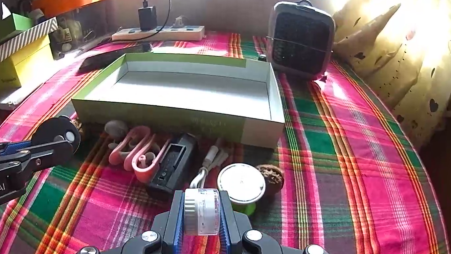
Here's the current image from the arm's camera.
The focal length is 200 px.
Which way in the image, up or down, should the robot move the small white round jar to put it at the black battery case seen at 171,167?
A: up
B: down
A
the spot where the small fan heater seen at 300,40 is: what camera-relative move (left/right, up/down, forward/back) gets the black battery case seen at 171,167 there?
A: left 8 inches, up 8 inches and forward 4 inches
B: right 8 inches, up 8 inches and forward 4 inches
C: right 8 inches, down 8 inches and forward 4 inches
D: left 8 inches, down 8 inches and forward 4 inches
B
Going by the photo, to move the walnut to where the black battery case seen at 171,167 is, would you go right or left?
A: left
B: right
A
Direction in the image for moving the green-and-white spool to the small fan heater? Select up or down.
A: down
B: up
B
